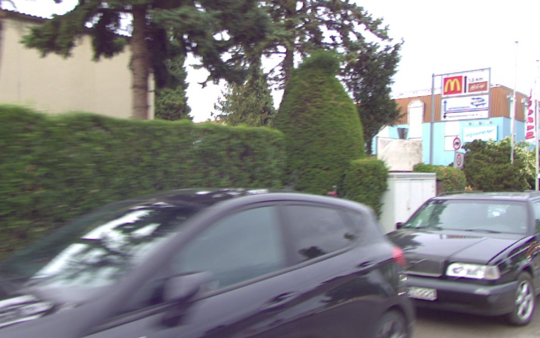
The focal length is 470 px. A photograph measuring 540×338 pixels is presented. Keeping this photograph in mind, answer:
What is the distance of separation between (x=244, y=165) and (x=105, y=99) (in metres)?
10.2

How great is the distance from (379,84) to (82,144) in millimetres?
10690

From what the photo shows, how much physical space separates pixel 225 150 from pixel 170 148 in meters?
1.03

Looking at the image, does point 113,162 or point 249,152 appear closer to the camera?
point 113,162

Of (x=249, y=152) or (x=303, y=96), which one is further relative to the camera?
(x=303, y=96)

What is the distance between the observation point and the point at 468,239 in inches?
229

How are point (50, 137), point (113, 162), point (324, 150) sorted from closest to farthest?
point (50, 137), point (113, 162), point (324, 150)

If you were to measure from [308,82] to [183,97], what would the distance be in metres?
14.0

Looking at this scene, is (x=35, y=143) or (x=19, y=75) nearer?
(x=35, y=143)

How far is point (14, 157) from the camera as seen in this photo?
475 centimetres

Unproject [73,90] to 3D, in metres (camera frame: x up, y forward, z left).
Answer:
(2.50, 14.94, 6.50)

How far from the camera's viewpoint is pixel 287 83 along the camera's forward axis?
11.1m

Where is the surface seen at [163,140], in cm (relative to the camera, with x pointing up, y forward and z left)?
(37, 629, 145)

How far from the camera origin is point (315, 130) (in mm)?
10069

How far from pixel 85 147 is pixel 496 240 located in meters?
4.80

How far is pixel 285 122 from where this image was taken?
34.1ft

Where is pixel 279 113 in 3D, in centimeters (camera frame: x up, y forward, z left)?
(120, 1080, -17)

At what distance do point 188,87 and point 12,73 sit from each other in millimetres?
11529

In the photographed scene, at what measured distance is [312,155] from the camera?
1007 cm

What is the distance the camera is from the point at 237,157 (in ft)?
24.7

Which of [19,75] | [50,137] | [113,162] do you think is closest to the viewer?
[50,137]

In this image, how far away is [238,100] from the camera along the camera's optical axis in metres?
38.3

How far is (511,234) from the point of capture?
5.97 metres
